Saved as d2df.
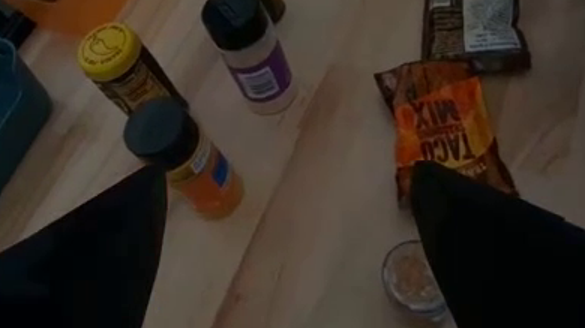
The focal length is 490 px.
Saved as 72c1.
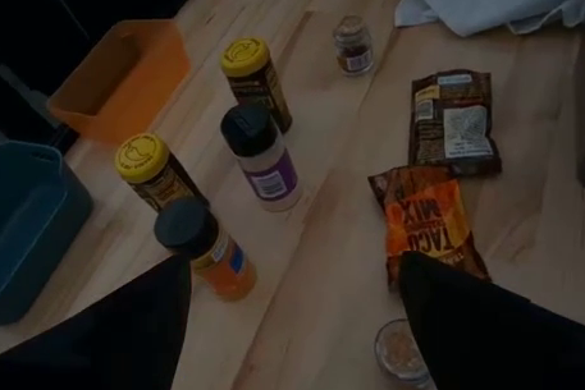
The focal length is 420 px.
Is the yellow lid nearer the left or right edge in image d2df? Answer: Left
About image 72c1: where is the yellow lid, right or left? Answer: Left
